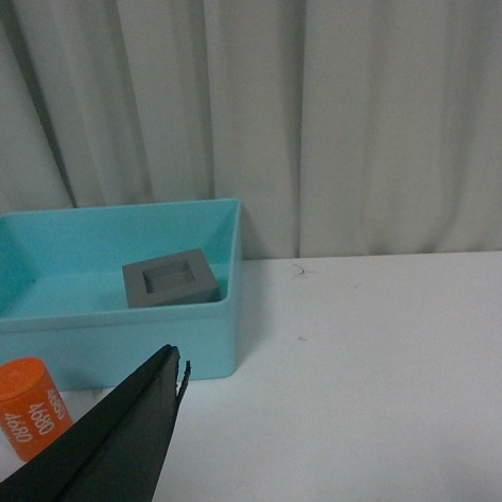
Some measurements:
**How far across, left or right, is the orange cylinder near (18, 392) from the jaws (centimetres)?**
From here, 22.4cm left.

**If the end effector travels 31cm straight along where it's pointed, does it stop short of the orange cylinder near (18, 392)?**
No

